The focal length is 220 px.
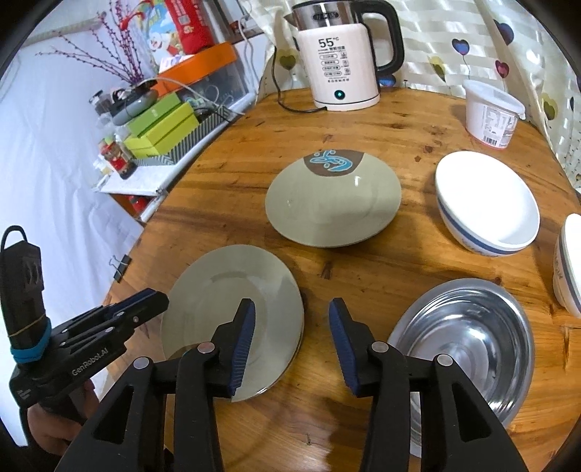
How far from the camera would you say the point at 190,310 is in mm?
211

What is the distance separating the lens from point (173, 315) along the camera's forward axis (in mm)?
206

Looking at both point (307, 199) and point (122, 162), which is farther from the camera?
point (122, 162)

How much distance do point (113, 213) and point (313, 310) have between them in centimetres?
115.3

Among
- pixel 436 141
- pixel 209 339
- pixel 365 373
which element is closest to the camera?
pixel 365 373

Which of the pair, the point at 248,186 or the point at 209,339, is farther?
the point at 248,186

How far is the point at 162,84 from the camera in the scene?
472mm

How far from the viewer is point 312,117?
378mm

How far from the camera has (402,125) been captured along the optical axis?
298 mm

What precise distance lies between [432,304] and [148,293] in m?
0.228

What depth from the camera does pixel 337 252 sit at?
21.2cm

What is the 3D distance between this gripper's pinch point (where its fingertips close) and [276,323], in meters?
0.049

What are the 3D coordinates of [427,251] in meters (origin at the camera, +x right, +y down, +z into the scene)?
(0.129, 0.004, 0.182)

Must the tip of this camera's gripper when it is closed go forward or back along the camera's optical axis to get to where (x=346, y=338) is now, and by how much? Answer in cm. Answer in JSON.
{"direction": "back", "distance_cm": 4.4}

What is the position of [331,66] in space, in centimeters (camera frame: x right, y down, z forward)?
(7.3, -31.9, 29.5)

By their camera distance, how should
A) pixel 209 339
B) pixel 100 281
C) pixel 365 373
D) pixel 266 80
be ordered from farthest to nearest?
pixel 100 281 > pixel 266 80 > pixel 209 339 > pixel 365 373

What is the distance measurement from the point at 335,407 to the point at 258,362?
0.071m

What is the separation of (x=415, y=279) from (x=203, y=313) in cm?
20.6

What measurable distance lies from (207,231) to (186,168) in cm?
29.8

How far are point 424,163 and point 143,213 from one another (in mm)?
1050

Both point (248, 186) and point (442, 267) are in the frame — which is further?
point (248, 186)

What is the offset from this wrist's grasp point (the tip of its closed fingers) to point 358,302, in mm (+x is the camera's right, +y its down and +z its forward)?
(57, 11, 51)

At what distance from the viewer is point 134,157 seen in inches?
22.71

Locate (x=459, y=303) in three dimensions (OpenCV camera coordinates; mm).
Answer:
(123, 41, 124)

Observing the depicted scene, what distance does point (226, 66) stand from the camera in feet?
1.660

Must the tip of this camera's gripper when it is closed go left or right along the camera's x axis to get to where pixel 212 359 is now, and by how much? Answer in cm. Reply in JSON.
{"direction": "left", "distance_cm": 3.0}

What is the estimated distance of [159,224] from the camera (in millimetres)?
334
